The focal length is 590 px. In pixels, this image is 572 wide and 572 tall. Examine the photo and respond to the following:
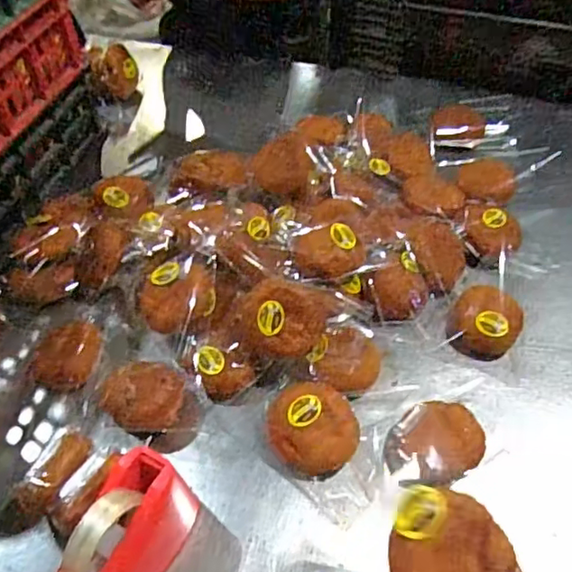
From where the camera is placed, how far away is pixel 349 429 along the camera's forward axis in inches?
26.51

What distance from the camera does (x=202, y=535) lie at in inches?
25.03

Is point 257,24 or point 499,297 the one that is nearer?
point 499,297

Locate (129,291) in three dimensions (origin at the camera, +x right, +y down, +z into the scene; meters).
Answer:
(-0.217, 0.008, 0.820)

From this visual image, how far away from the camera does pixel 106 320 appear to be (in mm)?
805

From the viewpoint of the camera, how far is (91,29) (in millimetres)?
2487

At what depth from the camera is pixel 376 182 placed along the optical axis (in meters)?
0.920

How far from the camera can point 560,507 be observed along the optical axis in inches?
26.33

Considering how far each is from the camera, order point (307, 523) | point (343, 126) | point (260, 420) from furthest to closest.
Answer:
point (343, 126) > point (260, 420) > point (307, 523)

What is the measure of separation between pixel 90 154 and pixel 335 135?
1.454 feet

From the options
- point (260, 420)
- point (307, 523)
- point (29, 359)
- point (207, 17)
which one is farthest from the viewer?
point (207, 17)

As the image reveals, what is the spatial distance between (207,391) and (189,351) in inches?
2.12

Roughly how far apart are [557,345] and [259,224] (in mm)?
429

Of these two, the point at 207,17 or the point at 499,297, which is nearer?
the point at 499,297

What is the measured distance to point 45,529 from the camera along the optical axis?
2.145ft

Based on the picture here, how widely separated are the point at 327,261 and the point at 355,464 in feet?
0.833

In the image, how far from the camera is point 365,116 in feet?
3.410

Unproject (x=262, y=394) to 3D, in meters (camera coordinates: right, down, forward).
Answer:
(-0.028, 0.133, 0.726)

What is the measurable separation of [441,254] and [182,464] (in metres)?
0.448

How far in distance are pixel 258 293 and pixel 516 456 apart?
1.180 ft

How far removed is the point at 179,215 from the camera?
0.846m

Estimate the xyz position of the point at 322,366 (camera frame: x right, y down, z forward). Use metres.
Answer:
(0.044, 0.098, 0.717)

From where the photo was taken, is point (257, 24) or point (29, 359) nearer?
point (29, 359)
